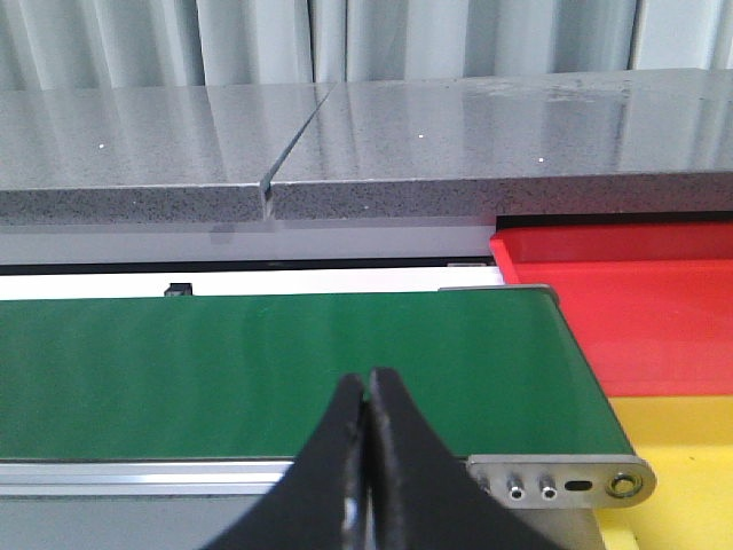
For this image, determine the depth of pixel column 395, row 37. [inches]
roughly 43.4 inches
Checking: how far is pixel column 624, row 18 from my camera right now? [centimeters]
roughly 104.2 centimeters
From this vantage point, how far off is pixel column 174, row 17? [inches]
roughly 42.1 inches
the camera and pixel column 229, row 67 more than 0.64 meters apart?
yes
